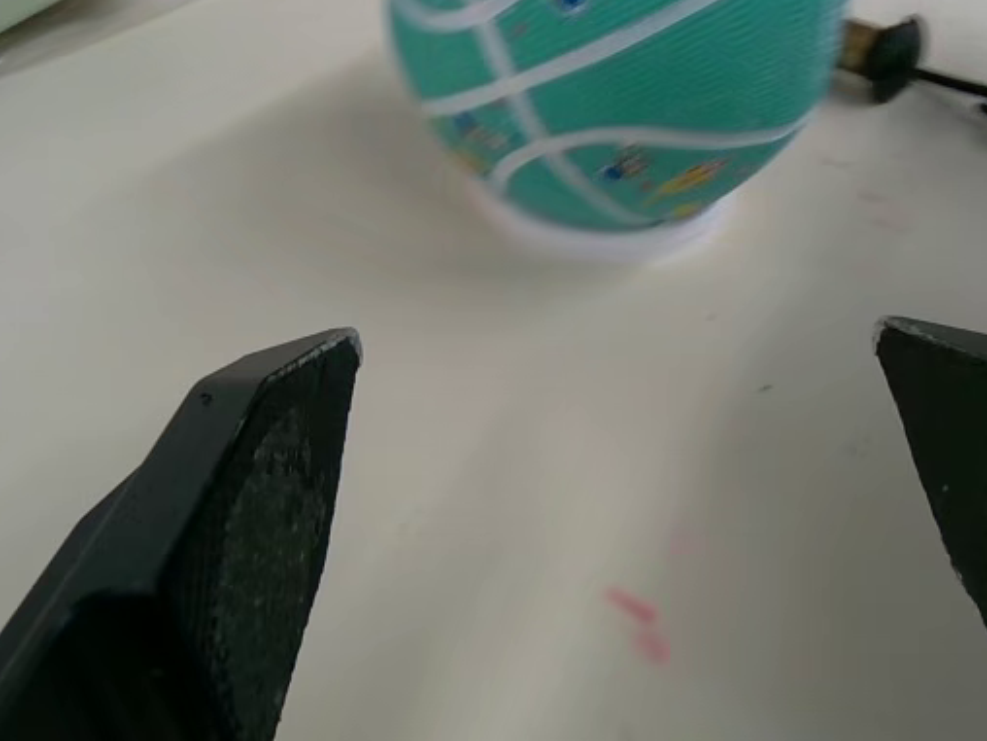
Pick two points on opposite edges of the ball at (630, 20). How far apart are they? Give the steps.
True span ≈ 14.8 cm
Opposite edges: (391, 20), (842, 20)
Span in pixels = 842 − 391 = 451 px
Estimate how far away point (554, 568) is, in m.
0.194
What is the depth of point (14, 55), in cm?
40.6
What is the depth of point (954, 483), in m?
0.083
